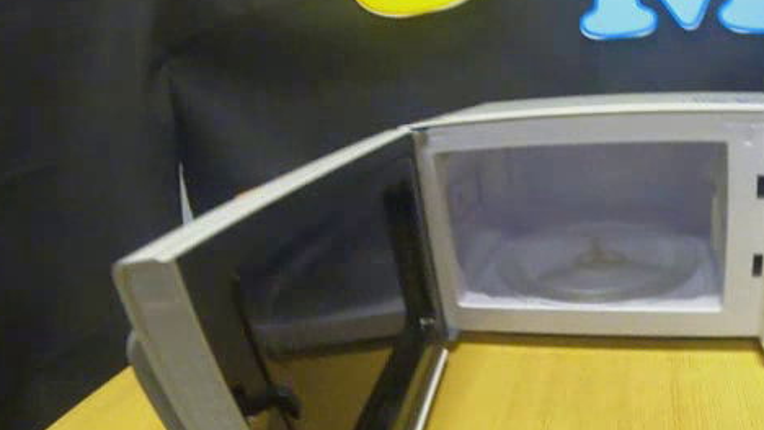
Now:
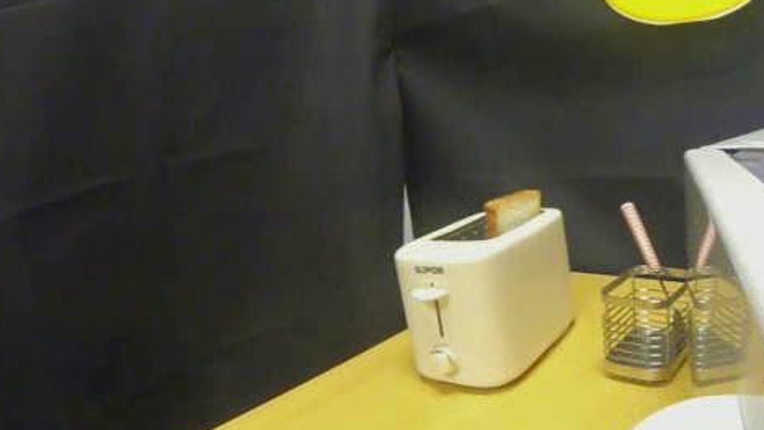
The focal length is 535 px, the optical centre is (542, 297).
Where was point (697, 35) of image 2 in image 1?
[433, 24]
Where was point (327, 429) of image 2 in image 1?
[130, 416]
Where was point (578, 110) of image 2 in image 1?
[327, 103]
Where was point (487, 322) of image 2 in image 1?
hidden
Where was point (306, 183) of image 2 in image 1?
[91, 197]
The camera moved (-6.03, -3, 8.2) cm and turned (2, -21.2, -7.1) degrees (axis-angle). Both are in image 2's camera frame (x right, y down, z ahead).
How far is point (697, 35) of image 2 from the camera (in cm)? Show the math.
In image 1: (433, 24)
Lens distortion: too large to triangulate
Depth by eye: about 67.1 cm
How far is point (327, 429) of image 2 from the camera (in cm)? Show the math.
In image 1: (130, 416)
Lens distortion: too large to triangulate
Depth by eye: about 48.7 cm
